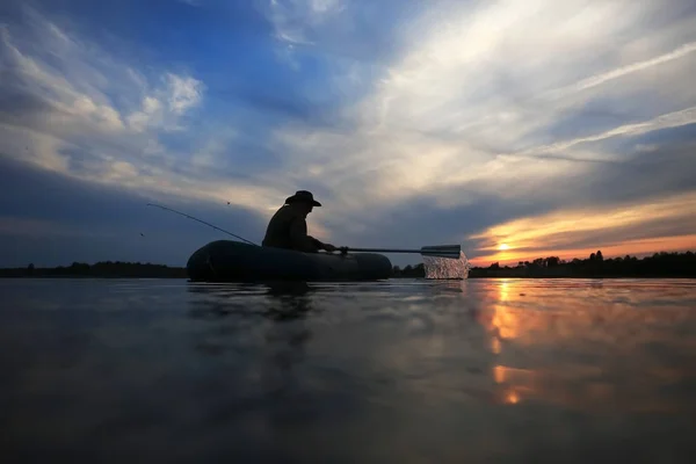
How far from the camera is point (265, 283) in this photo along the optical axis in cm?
921

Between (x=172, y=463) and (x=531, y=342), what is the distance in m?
1.74

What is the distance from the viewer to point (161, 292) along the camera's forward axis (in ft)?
20.6

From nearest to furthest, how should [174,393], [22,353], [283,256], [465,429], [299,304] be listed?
[465,429] → [174,393] → [22,353] → [299,304] → [283,256]

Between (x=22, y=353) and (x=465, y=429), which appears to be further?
(x=22, y=353)

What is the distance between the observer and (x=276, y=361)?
1.56 m

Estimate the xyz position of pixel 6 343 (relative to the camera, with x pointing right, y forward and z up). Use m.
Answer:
(-1.59, 2.03, -0.52)

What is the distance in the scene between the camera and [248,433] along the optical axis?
88cm

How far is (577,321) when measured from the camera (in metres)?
2.86

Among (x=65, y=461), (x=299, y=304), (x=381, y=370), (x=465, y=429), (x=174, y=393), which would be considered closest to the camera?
(x=65, y=461)

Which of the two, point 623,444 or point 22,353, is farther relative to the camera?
point 22,353

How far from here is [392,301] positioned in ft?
14.9

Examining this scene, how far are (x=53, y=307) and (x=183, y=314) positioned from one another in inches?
67.6

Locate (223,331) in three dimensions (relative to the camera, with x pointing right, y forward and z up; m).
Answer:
(-0.65, 2.27, -0.52)

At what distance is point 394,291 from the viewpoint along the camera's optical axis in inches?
258

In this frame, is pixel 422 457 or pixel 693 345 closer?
pixel 422 457

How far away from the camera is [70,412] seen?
1015 mm

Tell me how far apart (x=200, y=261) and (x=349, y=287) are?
167 inches

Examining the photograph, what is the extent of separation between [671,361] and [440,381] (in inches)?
39.8

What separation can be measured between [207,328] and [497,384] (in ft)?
5.29

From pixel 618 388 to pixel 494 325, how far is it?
138cm

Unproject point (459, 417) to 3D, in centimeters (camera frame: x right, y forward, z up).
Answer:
(26, 100, -42)

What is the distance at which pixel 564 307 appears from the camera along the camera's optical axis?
154 inches
